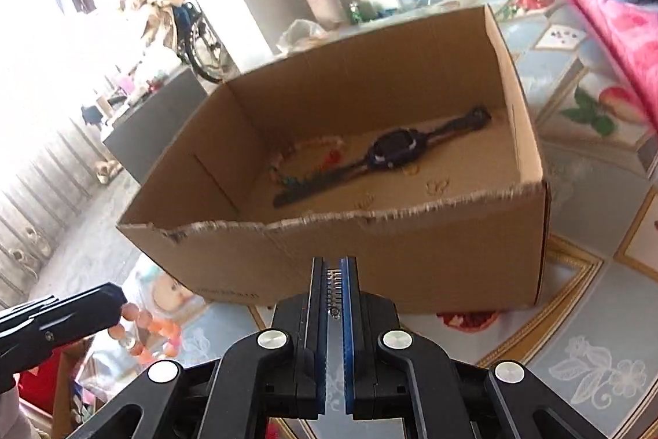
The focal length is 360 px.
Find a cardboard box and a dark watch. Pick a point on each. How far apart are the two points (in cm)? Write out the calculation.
Cardboard box: at (453, 233), depth ≈ 14.9 cm
Dark watch: at (402, 146), depth ≈ 32.3 cm
Offset across the image ≈ 5.6 cm
Depth offset = 32.3 − 14.9 = 17.4 cm
Distance = √(offset across the image² + depth offset²) = √(5.6² + 17.4²) = 18.3 cm
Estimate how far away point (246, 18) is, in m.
1.740
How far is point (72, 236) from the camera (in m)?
1.812
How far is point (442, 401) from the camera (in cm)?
6.3
